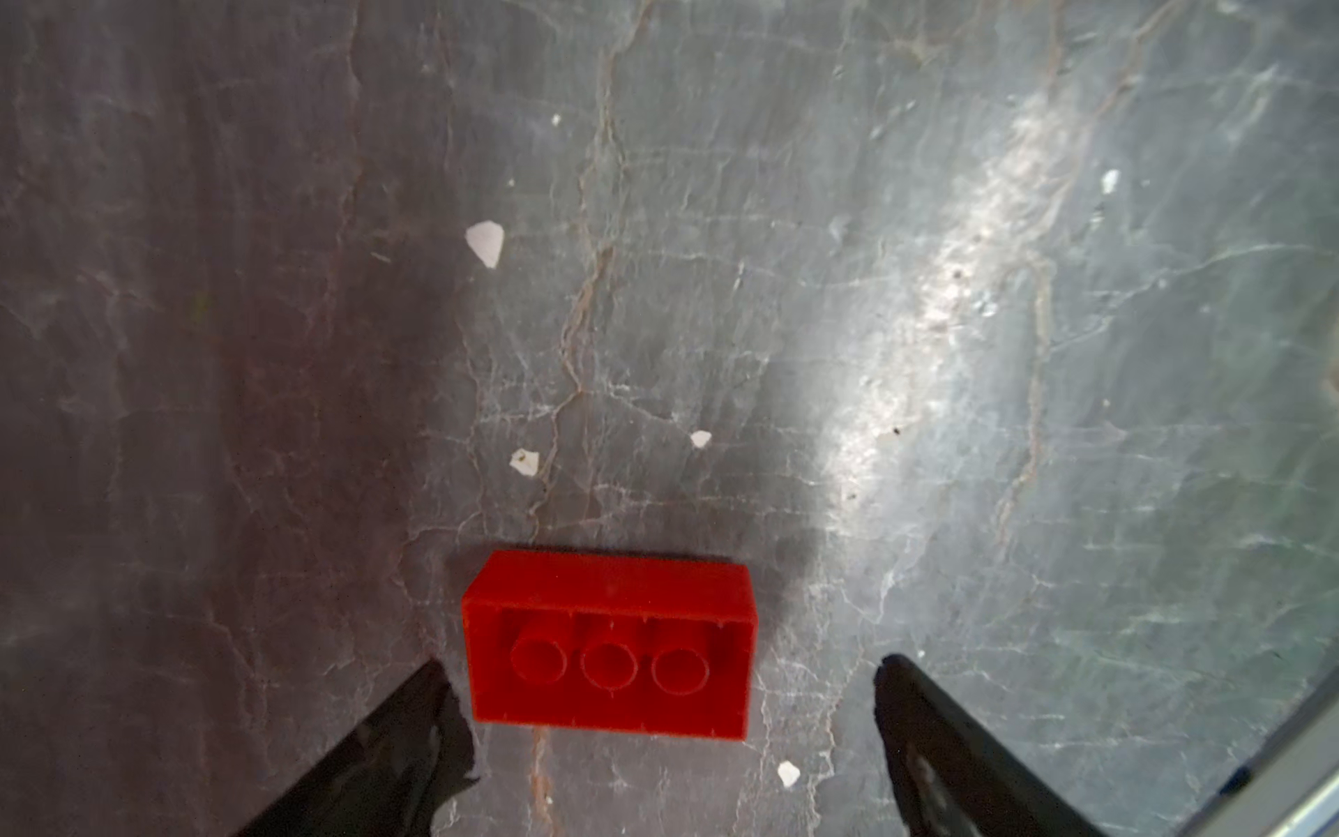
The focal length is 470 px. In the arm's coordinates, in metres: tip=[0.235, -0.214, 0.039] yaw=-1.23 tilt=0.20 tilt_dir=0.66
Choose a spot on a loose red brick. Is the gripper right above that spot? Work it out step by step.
Loose red brick: at (609, 585)
Spot straight below the gripper: (668, 645)
Error right in the picture ≈ -0.014 m
Error up in the picture ≈ 0.010 m
Picture right, in the arm's axes = (cos(yaw), sin(yaw)) = (cos(-1.23), sin(-1.23)) = (0.334, -0.942)
Picture up, in the arm's axes = (-sin(yaw), cos(yaw)) = (0.942, 0.334)
Move = error right × picture right + error up × picture up = -0.014 × (0.334, -0.942) + 0.010 × (0.942, 0.334) = (0.005, 0.017) m
New position = tip + move = (0.235, -0.214) + (0.005, 0.017) = (0.240, -0.197) m
Length of the move = √(0.005² + 0.017²) = 0.018 m
Lined up (within 0.02 m)? 0.018 < 0.02, so yes
